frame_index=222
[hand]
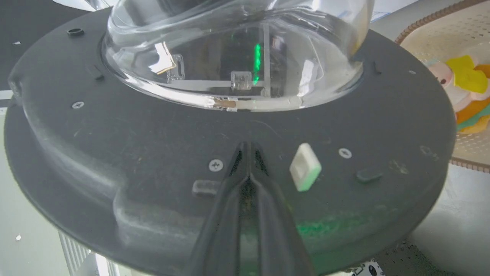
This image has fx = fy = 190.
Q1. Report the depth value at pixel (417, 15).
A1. 416 mm

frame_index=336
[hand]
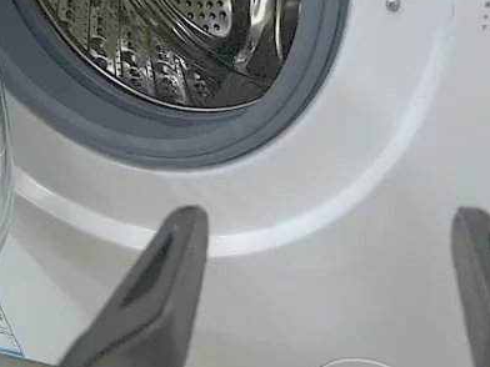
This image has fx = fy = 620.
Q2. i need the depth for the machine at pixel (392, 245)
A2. 458 mm

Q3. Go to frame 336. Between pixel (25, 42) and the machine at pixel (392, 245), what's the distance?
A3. 359 mm

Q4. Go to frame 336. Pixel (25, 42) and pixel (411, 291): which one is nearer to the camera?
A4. Pixel (411, 291)

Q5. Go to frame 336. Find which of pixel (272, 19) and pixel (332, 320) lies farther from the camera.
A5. Pixel (272, 19)

